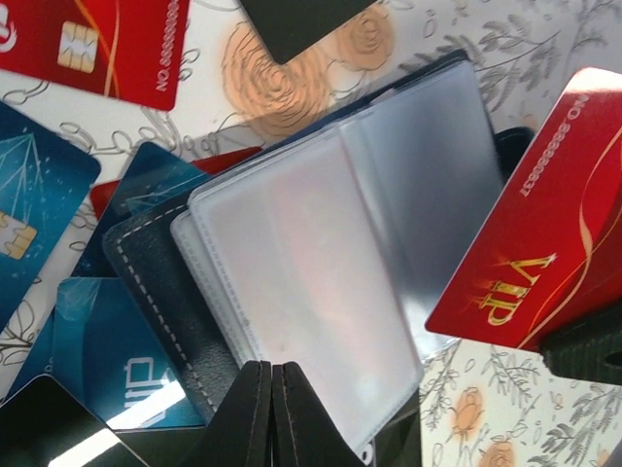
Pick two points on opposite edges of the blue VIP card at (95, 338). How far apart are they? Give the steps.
Physical size ≈ 4.6 cm
Opposite edges: (64, 282), (144, 427)
Size in pixels = √((144 - 64)² + (427 - 282)²) = 166 px
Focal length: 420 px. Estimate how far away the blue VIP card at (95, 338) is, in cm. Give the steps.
Depth = focal length · physical size / size in pixels = 420 · 4.6 / 166 = 11.6 cm
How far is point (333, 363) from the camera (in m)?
0.13
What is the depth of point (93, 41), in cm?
10.8
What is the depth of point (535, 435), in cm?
21.1
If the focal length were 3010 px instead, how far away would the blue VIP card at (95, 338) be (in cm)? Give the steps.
Depth = focal length · physical size / size in pixels = 3010 · 4.6 / 166 = 83.4 cm
